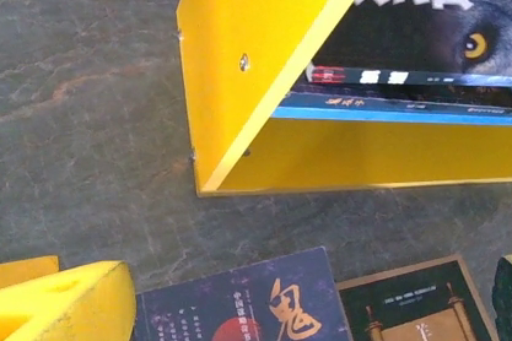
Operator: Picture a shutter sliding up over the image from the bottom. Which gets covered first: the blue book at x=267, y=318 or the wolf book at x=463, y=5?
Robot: the blue book
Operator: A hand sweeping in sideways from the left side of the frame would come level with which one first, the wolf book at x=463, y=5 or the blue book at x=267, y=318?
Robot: the blue book
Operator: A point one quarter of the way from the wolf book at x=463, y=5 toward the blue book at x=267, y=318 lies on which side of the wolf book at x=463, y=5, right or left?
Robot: left
